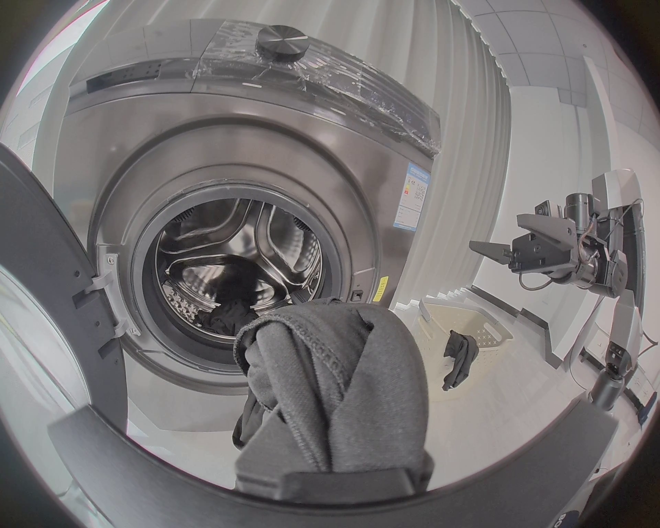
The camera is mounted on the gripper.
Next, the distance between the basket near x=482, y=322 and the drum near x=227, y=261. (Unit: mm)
1028 mm
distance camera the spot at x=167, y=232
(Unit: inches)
15.0 in
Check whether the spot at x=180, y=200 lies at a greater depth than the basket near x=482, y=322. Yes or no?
no
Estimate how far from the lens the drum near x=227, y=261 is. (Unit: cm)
47.9 cm
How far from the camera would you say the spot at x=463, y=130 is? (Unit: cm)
83.4 cm
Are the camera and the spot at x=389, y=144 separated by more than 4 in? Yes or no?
yes
